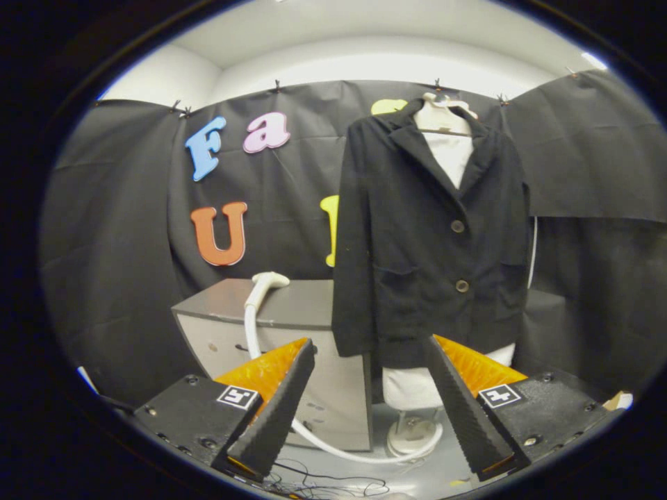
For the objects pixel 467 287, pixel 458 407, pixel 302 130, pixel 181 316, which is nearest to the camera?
pixel 458 407

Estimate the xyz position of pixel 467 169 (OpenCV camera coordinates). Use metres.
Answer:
(0.242, -0.180, 0.348)

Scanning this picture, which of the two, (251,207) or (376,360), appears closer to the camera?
(376,360)

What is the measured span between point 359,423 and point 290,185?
979 mm

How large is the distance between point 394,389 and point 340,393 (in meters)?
0.139

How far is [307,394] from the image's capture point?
1.538 ft

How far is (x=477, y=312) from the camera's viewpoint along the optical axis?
366 mm

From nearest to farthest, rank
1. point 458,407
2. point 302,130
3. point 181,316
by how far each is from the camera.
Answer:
point 458,407 < point 181,316 < point 302,130

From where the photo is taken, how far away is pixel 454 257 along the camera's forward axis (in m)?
0.360

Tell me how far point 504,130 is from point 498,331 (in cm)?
104.8

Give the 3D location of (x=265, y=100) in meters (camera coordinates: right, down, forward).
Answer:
(-0.361, -0.796, 0.807)

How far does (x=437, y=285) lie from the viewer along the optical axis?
0.367 m

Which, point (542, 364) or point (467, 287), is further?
point (542, 364)

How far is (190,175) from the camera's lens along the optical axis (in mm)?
882

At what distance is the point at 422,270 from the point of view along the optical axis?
0.371 m

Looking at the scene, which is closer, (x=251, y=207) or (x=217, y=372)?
(x=217, y=372)

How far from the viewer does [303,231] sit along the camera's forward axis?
883 millimetres

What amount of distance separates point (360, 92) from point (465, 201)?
83.7 cm

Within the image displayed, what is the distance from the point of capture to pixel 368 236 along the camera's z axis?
1.322ft

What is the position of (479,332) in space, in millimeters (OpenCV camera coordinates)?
(292, 195, 369)

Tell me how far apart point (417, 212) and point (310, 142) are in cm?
67.5

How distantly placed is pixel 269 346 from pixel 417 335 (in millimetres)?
316

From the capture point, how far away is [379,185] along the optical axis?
384 millimetres
